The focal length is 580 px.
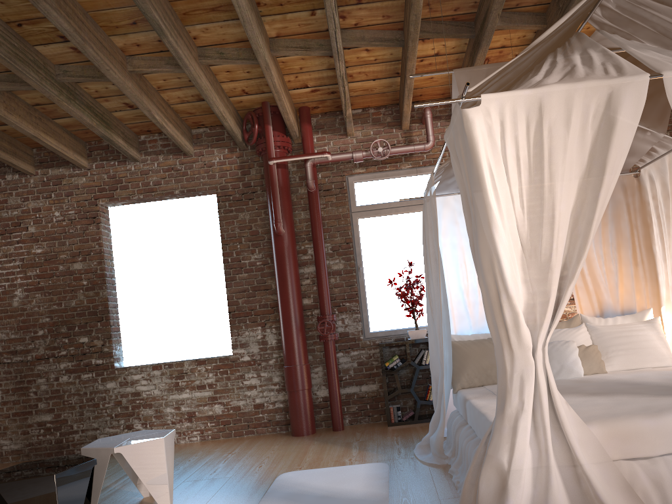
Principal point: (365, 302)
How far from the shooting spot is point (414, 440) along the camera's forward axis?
201 inches

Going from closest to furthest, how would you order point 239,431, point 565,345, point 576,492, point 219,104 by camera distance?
1. point 576,492
2. point 565,345
3. point 219,104
4. point 239,431

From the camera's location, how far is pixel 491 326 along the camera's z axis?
2.79m

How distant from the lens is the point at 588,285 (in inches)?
191

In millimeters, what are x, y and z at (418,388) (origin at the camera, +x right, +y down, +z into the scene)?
(574, 924, 6163)

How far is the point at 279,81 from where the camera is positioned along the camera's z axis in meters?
5.00

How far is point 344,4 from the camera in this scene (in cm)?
433

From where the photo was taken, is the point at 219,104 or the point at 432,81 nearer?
the point at 219,104

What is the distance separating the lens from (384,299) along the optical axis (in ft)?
20.6

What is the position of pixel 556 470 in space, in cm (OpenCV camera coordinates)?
(88, 77, 264)

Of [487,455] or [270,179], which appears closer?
[487,455]

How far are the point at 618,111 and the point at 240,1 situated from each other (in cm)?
248

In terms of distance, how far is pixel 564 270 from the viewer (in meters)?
2.75

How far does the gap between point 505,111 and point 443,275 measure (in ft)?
6.04

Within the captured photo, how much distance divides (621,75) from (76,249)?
566 cm

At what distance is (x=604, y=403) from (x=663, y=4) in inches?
82.1

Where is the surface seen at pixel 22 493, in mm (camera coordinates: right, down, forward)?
(-1781, 1000, 3020)

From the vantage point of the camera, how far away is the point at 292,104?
5.81 metres

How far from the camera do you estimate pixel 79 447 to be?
6.25 m

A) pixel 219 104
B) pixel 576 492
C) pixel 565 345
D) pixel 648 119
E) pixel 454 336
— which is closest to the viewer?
pixel 576 492

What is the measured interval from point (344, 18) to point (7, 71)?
9.15 ft

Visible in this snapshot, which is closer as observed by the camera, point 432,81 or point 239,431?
point 432,81

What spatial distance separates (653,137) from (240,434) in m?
4.74
